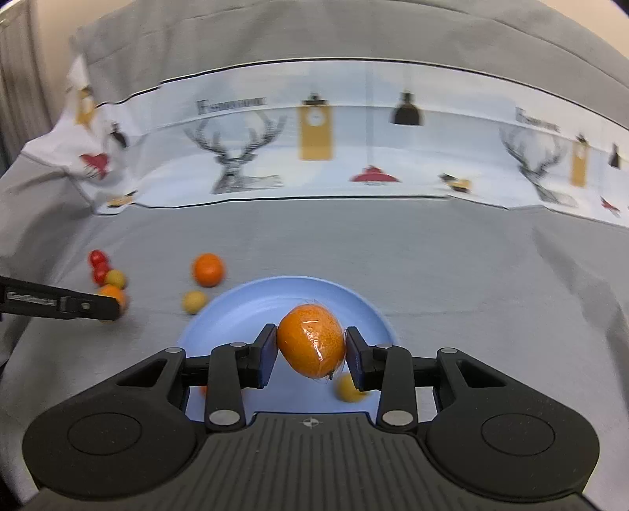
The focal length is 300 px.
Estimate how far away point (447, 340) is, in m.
0.271
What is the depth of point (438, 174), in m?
0.490
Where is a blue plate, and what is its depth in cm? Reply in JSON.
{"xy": [236, 316], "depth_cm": 29.4}
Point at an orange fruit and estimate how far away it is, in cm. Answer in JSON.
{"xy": [311, 341], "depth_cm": 12.9}
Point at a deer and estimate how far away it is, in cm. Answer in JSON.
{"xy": [232, 180], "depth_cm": 50.9}
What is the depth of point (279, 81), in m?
0.461
